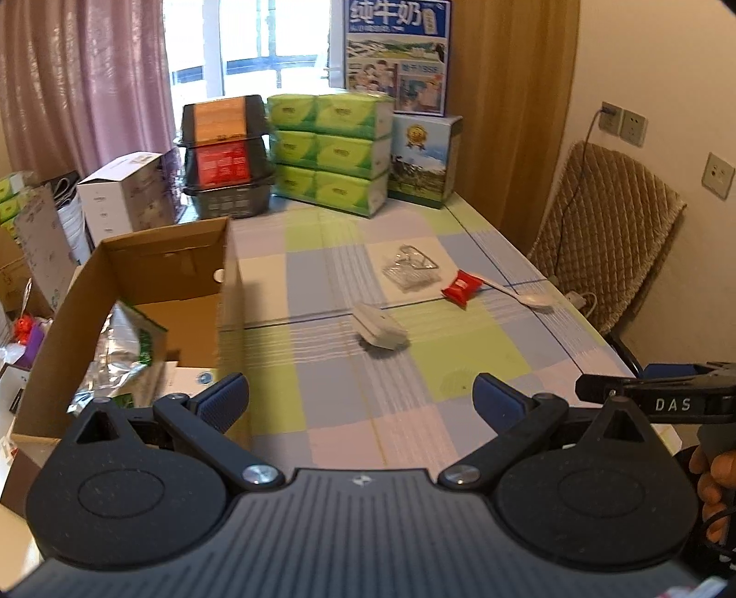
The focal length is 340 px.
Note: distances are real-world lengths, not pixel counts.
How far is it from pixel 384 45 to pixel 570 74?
26.29 inches

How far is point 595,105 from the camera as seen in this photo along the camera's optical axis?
2.456 feet

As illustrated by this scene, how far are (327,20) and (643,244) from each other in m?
1.66

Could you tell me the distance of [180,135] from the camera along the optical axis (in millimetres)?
563

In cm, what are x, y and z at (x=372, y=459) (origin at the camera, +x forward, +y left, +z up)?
(32.2, -0.5, -16.2)

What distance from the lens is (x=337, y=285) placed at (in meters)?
0.54

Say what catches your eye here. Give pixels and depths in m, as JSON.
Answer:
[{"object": "silver-green foil bag", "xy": [120, 354], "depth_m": 0.288}, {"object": "white carton", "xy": [193, 379], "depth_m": 0.313}]

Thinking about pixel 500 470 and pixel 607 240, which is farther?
pixel 607 240

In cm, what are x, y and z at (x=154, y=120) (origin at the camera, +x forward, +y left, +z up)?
(118.0, 96.4, 80.5)

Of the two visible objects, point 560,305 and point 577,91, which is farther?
point 577,91

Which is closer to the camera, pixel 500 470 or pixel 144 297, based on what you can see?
pixel 500 470

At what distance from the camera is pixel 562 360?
42.6 cm

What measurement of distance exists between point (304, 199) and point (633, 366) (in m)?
0.75

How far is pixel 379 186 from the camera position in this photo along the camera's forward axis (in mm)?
702

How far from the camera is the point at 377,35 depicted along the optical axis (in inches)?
22.05

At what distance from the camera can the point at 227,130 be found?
564 mm

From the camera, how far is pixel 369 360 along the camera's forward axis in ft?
1.40

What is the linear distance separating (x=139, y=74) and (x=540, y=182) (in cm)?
167.9
